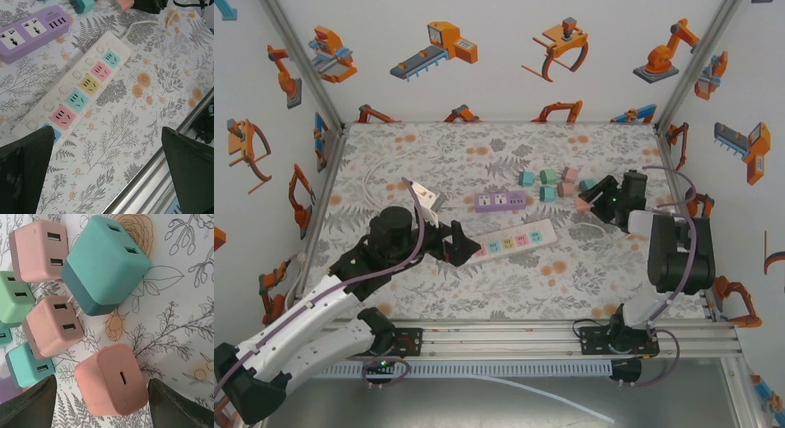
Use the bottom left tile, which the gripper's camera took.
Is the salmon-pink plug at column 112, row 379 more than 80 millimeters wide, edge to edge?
No.
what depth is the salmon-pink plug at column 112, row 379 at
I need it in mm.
133
